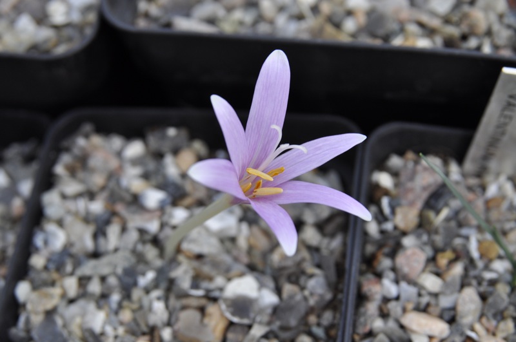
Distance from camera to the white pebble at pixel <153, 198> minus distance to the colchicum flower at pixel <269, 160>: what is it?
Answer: ~5.5 cm
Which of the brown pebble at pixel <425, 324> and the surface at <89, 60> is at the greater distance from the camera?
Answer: The surface at <89, 60>
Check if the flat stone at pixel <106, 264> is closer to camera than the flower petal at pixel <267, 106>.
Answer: No
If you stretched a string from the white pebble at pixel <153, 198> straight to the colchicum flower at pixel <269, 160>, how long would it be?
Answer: ~6.4 cm
